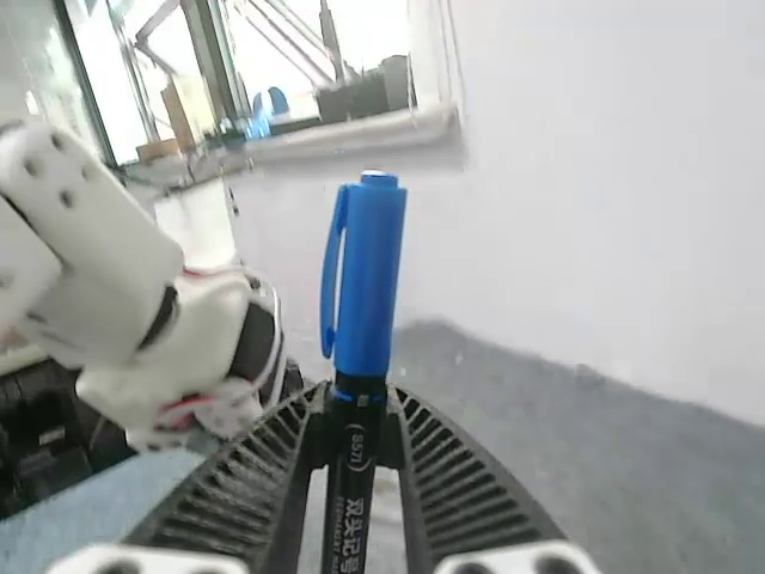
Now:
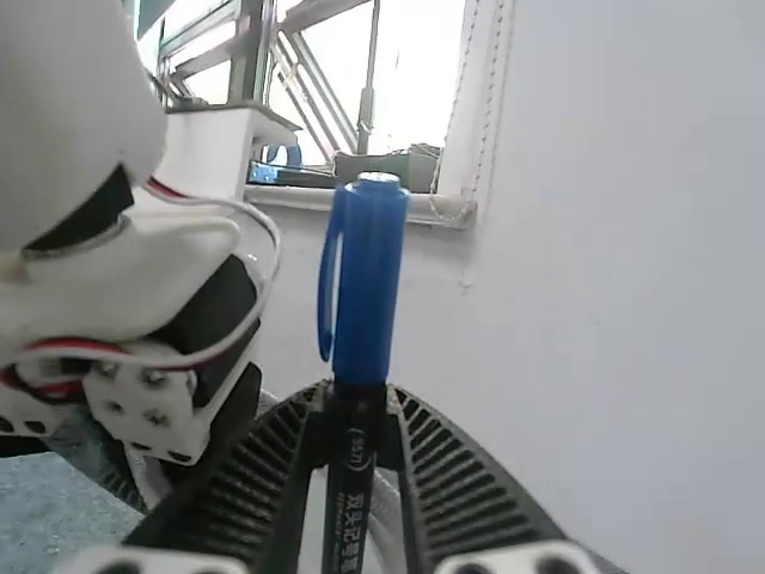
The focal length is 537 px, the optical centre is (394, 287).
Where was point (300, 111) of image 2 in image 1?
[268, 39]
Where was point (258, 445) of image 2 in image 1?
on the gripper
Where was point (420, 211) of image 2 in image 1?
[403, 130]
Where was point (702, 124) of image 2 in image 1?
out of view
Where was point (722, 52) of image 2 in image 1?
out of view
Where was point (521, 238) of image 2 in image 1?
[503, 131]
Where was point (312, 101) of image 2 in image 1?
[275, 25]
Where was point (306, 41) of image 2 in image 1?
out of view
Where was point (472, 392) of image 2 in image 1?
[497, 280]
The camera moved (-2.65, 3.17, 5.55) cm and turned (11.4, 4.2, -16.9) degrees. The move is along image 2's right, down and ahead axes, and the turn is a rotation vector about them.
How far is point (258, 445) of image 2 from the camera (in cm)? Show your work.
Same point in image 1: it moves with the camera, so can't triangulate
Depth by eye ~ 10.1 cm
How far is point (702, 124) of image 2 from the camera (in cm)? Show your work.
Same point in image 1: out of view, so can't triangulate
Depth by eye ~ 40.6 cm
